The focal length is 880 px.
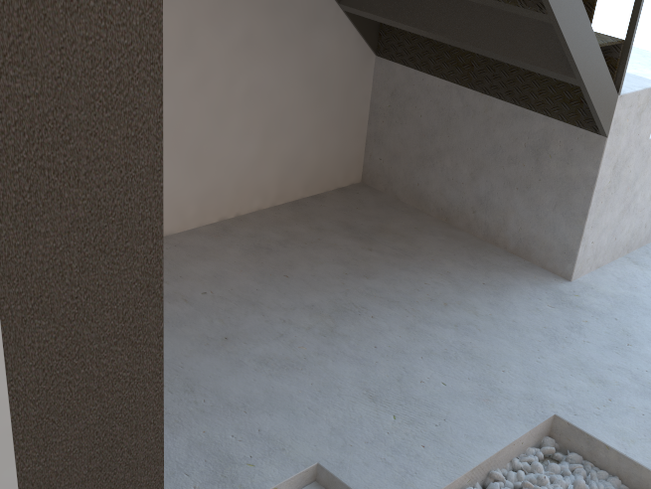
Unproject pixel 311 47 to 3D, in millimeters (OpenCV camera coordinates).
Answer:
(-53, -776, 3517)

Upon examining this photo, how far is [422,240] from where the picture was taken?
3.54m

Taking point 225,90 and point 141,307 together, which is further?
point 225,90

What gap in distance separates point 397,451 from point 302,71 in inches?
69.1

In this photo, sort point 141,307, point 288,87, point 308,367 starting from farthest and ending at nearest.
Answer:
1. point 288,87
2. point 308,367
3. point 141,307

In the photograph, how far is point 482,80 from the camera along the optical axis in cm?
339

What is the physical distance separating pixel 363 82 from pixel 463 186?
639 millimetres

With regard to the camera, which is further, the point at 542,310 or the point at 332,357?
the point at 542,310

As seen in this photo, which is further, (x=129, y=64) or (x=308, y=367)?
(x=308, y=367)

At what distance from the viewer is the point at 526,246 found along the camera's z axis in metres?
3.44

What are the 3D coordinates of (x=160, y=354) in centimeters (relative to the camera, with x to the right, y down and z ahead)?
(-32, 22, 172)

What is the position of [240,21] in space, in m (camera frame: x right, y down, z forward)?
(-0.31, -0.80, 3.23)

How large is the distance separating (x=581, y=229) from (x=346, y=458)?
4.75 ft

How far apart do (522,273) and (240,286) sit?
1093mm

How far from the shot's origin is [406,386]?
2.60m

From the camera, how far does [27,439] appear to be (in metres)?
1.58

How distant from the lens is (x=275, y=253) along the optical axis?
3313mm

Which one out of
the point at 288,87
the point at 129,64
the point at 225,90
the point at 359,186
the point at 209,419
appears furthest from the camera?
the point at 359,186

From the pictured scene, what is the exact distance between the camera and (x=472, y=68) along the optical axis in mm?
3415

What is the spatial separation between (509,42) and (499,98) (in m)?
0.42

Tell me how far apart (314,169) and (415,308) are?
39.6 inches

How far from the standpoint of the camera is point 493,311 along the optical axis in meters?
3.06

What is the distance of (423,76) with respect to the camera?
3.62 m
